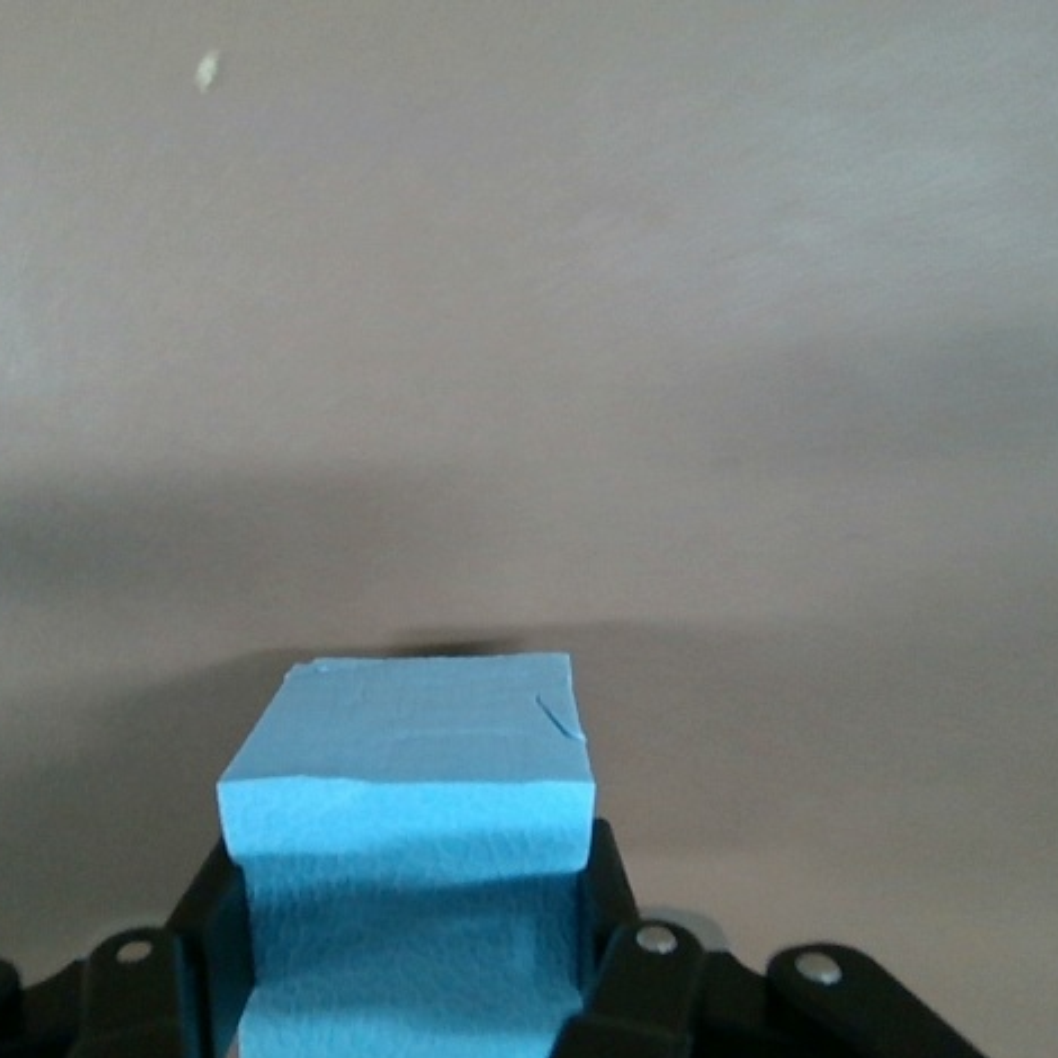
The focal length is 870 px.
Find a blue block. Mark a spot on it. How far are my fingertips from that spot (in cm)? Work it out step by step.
Where the fingertips would meet: at (418, 860), depth ≈ 16.4 cm
Blue block: at (408, 800), depth ≈ 13.2 cm
Forward = object depth - fingertip depth = 13.2 - 16.4 = -3.2 cm
Right of the fingertips ≈ 0.1 cm
Down from the fingertips ≈ -2.1 cm
Total distance = √(forward² + right² + down²) = √((-3.2)² + 0.1² + (-2.1)²) = 3.8 cm
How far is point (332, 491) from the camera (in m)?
0.214
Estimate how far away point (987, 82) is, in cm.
19.6
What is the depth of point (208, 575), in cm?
21.7
